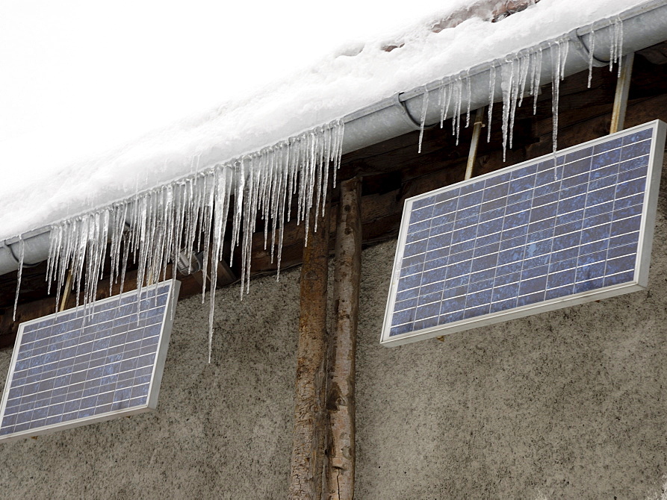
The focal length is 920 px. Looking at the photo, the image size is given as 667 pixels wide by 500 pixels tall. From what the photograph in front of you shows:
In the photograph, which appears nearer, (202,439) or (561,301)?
(561,301)

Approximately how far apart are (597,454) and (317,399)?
1.12m

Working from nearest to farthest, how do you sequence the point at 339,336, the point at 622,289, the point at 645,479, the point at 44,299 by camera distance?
the point at 622,289 → the point at 645,479 → the point at 339,336 → the point at 44,299

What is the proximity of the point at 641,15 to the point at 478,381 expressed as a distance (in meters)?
1.76

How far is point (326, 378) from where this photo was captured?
3.95m

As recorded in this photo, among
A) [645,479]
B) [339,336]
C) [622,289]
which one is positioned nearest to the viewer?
[622,289]

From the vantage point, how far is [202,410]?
15.3ft

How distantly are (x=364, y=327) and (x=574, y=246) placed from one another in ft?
5.42

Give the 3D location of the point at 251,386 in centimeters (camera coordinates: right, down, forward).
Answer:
(-41, 67, 456)

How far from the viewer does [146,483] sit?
4.65m

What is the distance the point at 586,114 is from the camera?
367 centimetres

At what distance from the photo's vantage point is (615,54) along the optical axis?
2.77 m

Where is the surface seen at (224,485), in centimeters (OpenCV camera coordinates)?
(-52, 112, 438)

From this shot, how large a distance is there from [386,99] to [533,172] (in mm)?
562

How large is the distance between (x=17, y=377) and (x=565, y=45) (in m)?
3.02

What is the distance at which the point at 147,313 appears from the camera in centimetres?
406

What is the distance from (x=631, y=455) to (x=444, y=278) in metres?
1.00

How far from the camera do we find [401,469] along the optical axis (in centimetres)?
396

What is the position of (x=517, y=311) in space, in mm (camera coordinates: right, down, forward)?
(569, 191, 2860)

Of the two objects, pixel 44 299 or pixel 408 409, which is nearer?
pixel 408 409

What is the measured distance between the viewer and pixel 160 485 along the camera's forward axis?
4.60m

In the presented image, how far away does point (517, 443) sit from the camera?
3672mm

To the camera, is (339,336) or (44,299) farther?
(44,299)
